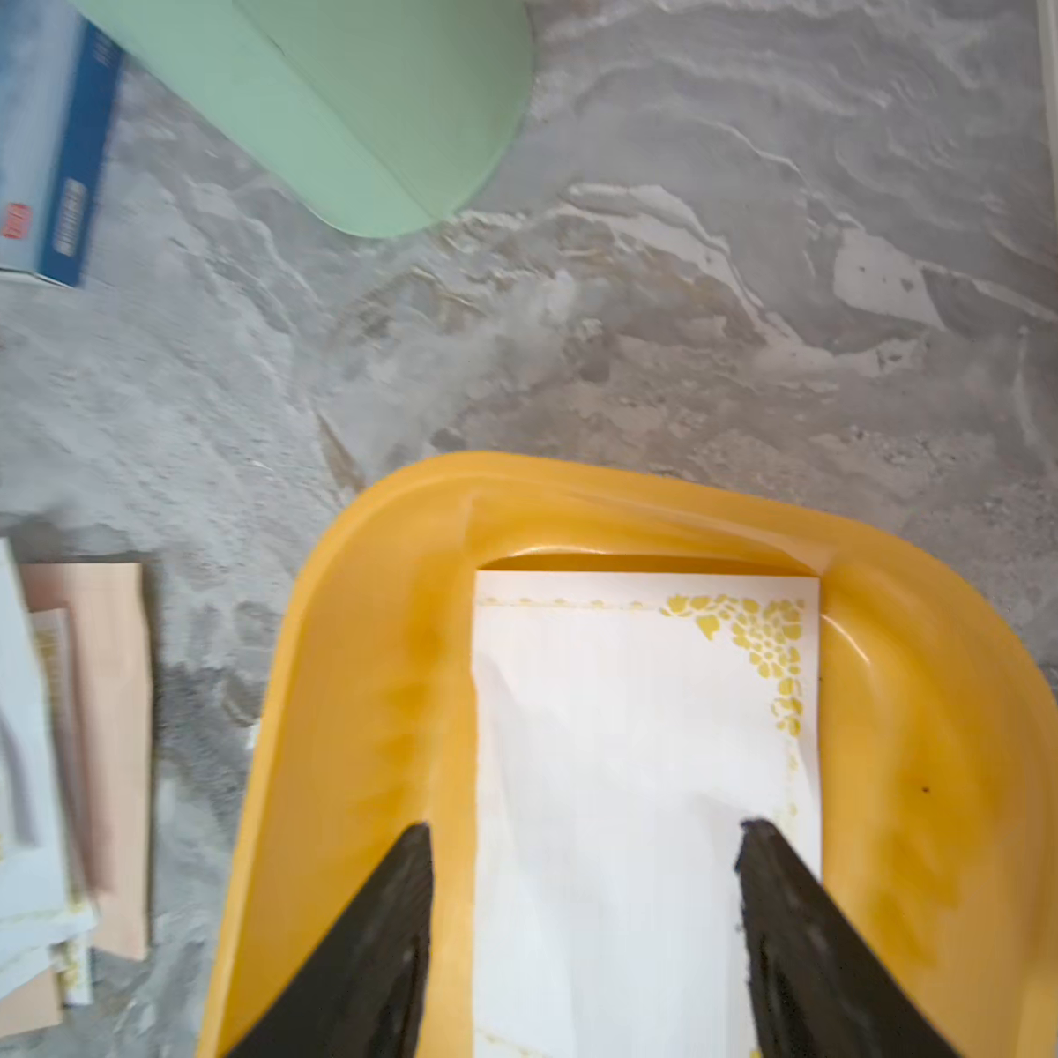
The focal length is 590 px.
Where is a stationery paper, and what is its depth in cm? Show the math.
Location: (647, 681)
Opposite edges: (477, 814), (819, 814)
Size in pixels = 819 - 477 = 342 px
Actual size ≈ 10.0 cm
Distance = focal length × actual size / size in pixels = 590 × 10.0 / 342 = 17.3 cm
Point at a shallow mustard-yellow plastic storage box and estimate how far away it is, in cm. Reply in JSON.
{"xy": [953, 831], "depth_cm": 13.1}
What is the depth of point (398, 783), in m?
0.175
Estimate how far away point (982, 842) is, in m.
0.121
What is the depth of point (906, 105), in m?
0.173
